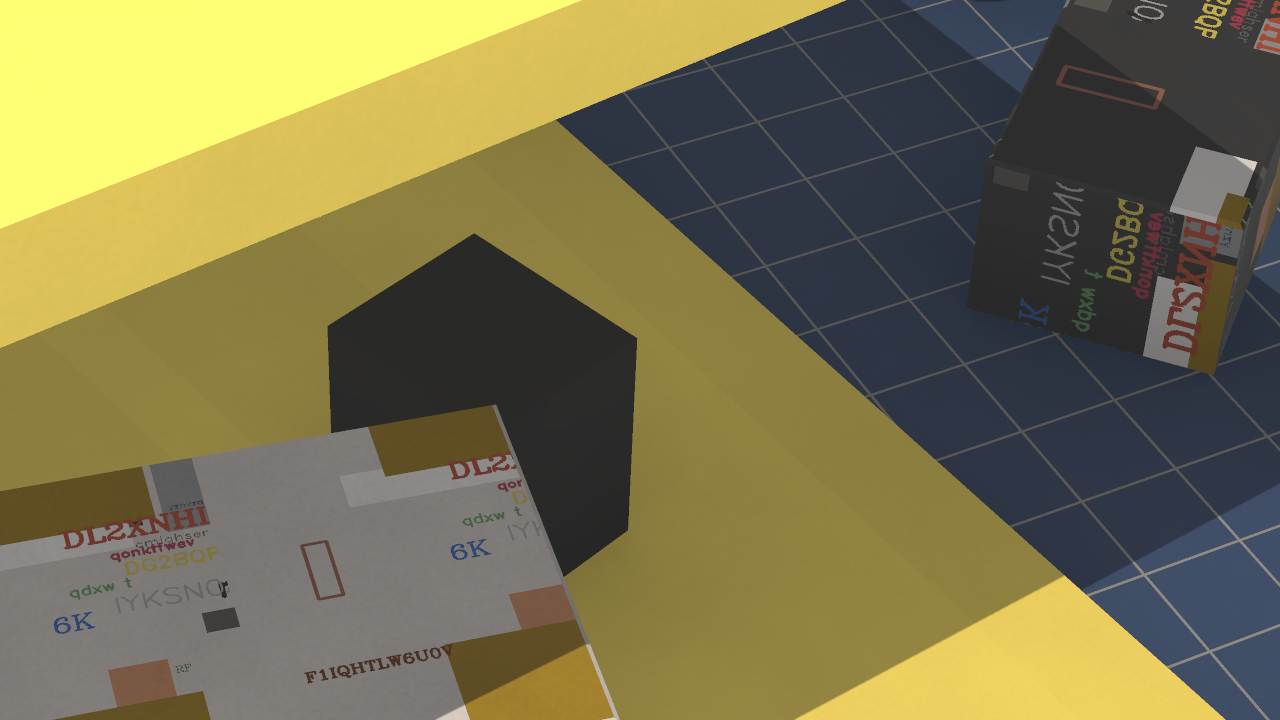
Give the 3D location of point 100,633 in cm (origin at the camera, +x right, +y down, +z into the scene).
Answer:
(-7.2, 3.7, 44.8)

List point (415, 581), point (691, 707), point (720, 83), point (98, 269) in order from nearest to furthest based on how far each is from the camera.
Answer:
point (98, 269) → point (415, 581) → point (691, 707) → point (720, 83)

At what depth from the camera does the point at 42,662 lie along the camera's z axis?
0.443 meters

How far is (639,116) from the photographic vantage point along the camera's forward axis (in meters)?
0.685

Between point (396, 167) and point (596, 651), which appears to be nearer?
point (396, 167)

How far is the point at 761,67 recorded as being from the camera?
0.699 m

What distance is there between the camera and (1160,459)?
0.614 metres

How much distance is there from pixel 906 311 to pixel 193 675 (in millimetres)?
234

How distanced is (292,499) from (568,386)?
3.17 inches

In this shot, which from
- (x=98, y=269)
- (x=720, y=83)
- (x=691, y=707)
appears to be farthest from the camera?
(x=720, y=83)

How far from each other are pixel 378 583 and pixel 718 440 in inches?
5.80

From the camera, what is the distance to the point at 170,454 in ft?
1.924

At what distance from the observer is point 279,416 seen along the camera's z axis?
59.5 centimetres

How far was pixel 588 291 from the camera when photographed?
62.3 cm

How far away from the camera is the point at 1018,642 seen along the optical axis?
560 mm

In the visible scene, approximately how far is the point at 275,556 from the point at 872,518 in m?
0.151

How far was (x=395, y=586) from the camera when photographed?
1.497ft

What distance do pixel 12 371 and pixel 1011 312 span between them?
0.618 ft

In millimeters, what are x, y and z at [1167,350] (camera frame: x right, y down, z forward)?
(100, -2, 631)

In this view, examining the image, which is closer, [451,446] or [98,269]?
[98,269]

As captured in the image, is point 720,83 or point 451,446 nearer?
point 451,446

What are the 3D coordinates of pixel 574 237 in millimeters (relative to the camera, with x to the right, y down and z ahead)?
(-12, -23, 635)

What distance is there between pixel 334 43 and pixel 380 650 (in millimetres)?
161
